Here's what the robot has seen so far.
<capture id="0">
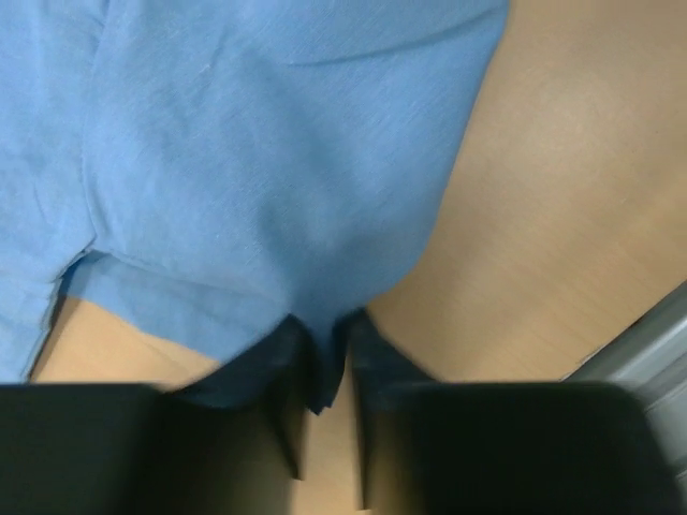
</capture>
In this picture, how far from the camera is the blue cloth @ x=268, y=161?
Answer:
The blue cloth @ x=268, y=161 sits about 5.5 inches away.
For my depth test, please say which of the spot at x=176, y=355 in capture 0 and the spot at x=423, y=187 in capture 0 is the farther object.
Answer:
The spot at x=176, y=355 in capture 0 is the more distant one.
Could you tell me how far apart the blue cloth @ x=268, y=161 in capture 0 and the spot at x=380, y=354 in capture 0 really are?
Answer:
Around 3.1 inches.
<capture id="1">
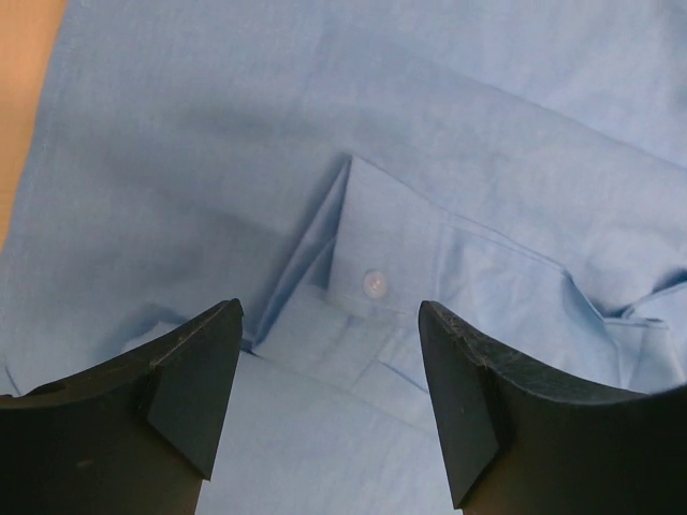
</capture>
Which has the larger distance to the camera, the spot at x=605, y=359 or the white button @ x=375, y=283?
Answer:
Looks like the spot at x=605, y=359.
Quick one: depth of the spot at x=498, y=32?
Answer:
Close to 7.4 inches.
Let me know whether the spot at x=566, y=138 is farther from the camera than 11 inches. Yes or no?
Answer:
no
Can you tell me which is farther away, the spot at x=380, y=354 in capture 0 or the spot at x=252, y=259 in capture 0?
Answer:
The spot at x=252, y=259 in capture 0, I'd say.
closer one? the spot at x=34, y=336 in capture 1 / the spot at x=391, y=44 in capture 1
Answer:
That would be the spot at x=34, y=336 in capture 1.
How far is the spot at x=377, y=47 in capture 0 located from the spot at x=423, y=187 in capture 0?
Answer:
Roughly 1.8 inches in a straight line.
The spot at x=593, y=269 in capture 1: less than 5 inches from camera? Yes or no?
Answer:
no
